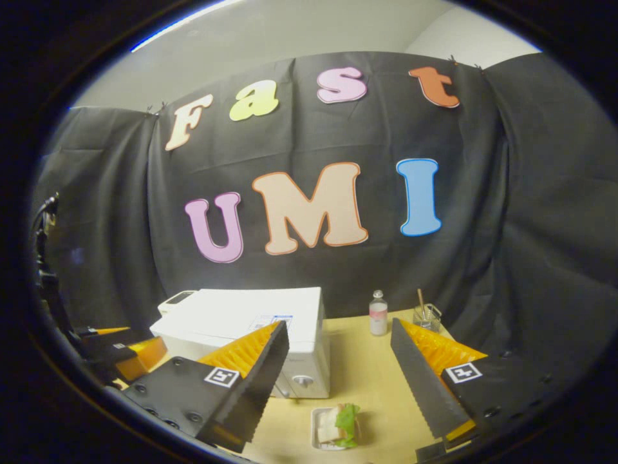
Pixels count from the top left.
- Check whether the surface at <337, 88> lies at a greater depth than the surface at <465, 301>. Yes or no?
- no
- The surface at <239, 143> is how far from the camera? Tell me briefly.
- I'd estimate 0.676 m.
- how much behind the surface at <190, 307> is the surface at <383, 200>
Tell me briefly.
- By about 0.163 m.
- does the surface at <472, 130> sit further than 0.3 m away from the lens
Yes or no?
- yes
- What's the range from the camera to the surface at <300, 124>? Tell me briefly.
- Around 0.626 m.
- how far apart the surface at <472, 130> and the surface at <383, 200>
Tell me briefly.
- About 0.519 m, straight-line.
